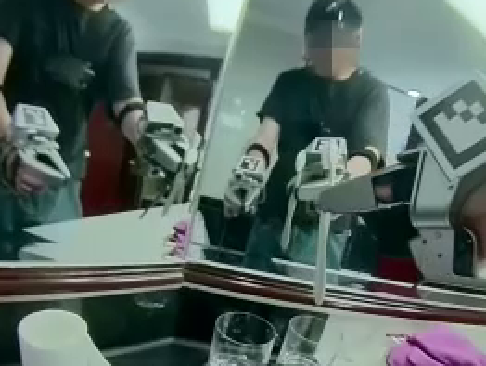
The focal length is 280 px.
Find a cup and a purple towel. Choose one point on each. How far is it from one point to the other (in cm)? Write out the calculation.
Cup: at (247, 333), depth ≈ 35.5 cm
Purple towel: at (442, 363), depth ≈ 32.6 cm
Difference across the image ≈ 27.4 cm
Depth difference = 35.5 − 32.6 = 2.9 cm
Distance = √(difference across the image² + depth difference²) = √(27.4² + 2.9²) = 27.6 cm
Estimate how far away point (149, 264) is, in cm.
35.4
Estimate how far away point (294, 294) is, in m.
0.410
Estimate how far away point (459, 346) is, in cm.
34.8
